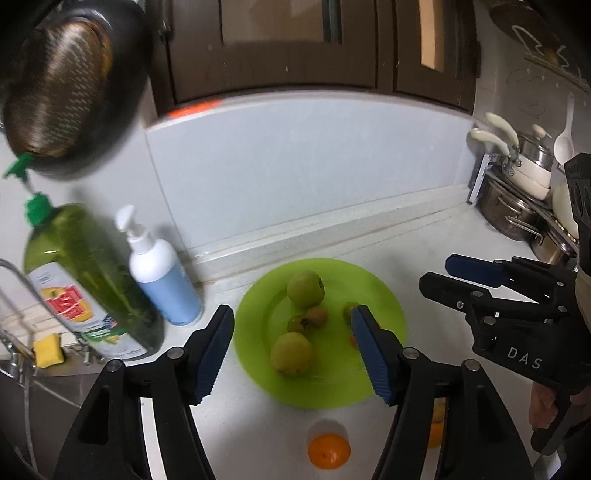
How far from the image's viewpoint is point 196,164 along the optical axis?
0.24 metres

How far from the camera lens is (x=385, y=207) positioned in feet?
1.33

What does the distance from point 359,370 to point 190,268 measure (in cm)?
27.7

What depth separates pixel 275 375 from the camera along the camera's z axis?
225 millimetres

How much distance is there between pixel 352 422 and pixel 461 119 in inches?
23.25

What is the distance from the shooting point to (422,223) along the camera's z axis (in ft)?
1.45

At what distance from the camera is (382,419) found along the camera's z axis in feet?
0.62

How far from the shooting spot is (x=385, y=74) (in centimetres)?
29.4

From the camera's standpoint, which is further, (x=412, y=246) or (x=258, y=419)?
(x=412, y=246)

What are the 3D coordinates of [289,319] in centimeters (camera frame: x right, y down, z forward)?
(-0.3, 9.1, 29.1)

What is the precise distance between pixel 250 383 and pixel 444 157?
1.825ft

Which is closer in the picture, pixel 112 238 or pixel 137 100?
pixel 137 100

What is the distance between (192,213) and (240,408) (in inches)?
10.02

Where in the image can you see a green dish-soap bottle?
(92, 281)

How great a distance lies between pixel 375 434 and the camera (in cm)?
17.5

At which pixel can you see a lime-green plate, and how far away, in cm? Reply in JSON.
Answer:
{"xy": [332, 391], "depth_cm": 20.9}

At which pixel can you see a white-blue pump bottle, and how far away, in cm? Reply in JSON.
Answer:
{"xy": [163, 273], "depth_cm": 21.4}

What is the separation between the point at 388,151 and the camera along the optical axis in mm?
333

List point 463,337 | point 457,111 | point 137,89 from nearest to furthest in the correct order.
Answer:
point 137,89, point 463,337, point 457,111

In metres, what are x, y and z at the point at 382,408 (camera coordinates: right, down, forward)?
(0.103, 0.180, 0.197)
